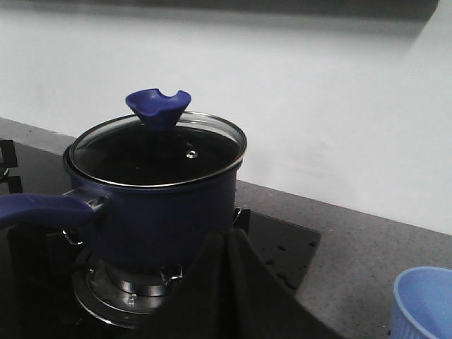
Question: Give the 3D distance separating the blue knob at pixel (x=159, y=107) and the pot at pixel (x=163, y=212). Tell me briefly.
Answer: Just about 0.105 m.

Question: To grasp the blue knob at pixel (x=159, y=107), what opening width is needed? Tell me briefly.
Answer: 0.050 m wide.

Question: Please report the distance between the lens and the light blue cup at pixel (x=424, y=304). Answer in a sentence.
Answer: The light blue cup at pixel (x=424, y=304) sits about 0.261 m away.

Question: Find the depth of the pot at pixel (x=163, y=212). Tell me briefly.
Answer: Close to 0.279 m.

